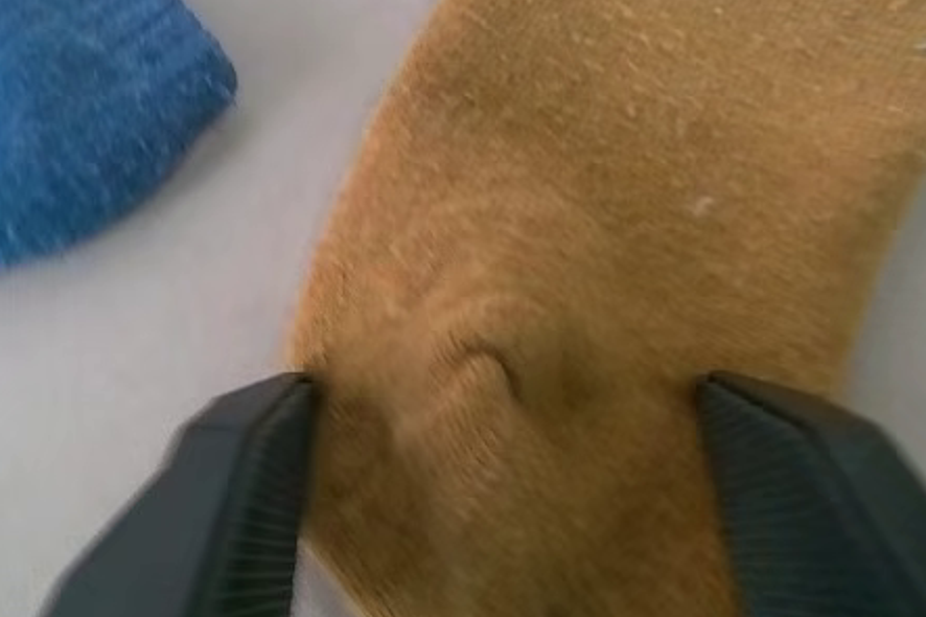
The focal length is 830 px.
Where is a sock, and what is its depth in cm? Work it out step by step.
Position in the image: (676, 95)
Edges: (396, 81), (858, 316)
Size in the image = sqrt((858 - 396)**2 + (316 - 81)**2) = 518 px
True size ~ 7.0 cm
Distance from the camera = focal length * true size / size in the image = 830 * 7.0 / 518 = 11.2 cm
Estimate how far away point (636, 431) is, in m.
0.095
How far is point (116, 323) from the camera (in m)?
0.109
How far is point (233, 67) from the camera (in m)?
0.119
